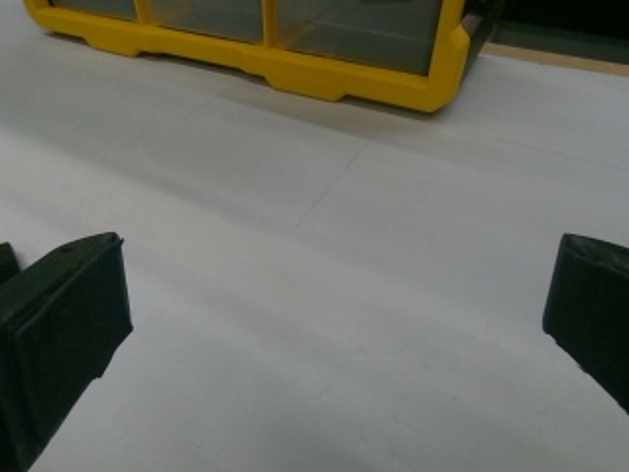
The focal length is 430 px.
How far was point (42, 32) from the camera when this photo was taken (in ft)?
1.333

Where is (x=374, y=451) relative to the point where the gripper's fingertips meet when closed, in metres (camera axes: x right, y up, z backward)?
(0.013, -0.058, -0.015)

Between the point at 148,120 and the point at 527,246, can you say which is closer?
the point at 527,246

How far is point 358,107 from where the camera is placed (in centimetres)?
29.6

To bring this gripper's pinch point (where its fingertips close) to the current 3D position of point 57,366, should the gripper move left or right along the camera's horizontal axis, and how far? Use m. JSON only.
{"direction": "left", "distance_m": 0.044}

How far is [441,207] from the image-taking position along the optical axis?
0.707 feet

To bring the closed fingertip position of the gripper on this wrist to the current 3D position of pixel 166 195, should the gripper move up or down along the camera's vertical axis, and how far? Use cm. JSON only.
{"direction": "up", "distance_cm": 2.7}

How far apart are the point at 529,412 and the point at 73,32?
0.442 meters

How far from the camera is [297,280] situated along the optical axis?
0.178 metres

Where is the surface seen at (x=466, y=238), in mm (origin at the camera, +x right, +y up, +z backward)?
(70, -1, -198)

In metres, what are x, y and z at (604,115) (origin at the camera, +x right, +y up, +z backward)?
(0.198, 0.083, -0.296)

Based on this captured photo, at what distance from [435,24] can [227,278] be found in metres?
0.190

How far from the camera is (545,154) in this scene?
0.255m

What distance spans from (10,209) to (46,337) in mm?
187

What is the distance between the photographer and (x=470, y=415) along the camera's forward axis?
136 mm

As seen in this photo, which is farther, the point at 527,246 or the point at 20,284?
the point at 527,246

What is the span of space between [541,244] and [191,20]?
29.4 cm

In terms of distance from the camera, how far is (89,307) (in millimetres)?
72

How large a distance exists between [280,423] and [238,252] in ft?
0.260

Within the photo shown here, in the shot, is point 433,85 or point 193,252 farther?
point 433,85

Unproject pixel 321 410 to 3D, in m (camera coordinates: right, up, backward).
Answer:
(0.002, -0.056, -0.137)

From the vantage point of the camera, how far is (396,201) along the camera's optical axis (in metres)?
0.218

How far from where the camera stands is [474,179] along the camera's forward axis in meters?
0.235

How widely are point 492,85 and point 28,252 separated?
1.063 feet

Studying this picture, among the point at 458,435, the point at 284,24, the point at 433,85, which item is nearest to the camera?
the point at 458,435

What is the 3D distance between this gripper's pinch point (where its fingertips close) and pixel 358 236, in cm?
8.8

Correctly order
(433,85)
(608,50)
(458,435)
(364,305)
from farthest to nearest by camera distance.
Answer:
(608,50) > (433,85) > (364,305) > (458,435)
